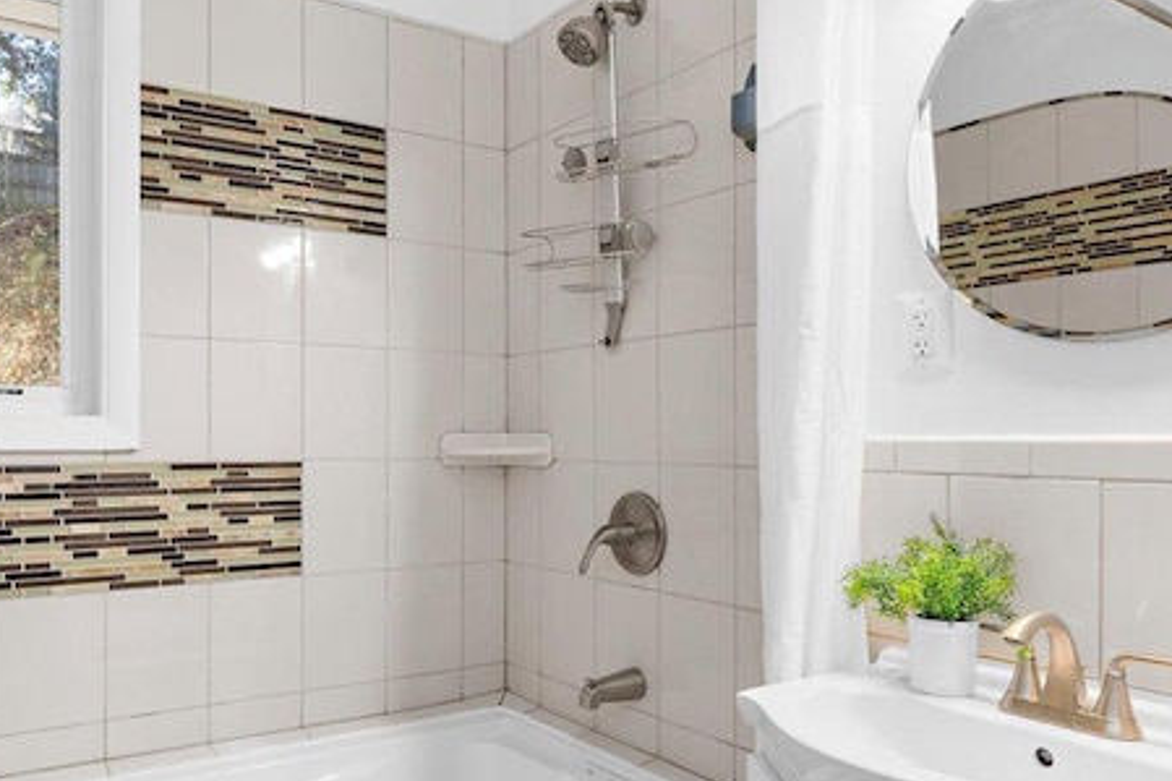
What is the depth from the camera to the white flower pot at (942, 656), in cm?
128.8
